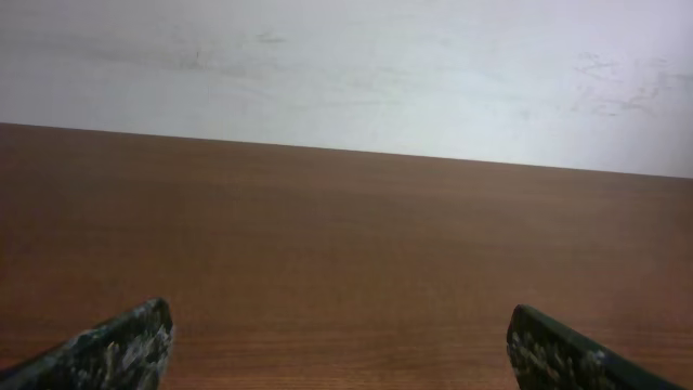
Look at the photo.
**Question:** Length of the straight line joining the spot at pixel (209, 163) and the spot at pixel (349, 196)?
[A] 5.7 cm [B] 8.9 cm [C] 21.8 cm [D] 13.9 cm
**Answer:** C

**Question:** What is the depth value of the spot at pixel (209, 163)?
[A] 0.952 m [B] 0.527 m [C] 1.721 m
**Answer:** B

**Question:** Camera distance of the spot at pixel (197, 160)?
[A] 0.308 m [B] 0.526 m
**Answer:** B

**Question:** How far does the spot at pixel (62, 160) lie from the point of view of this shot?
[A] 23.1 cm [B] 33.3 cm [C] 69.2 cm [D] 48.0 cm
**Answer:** D

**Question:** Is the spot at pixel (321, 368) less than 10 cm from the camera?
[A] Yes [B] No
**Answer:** B

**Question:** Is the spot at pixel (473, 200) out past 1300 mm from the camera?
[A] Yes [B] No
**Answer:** B

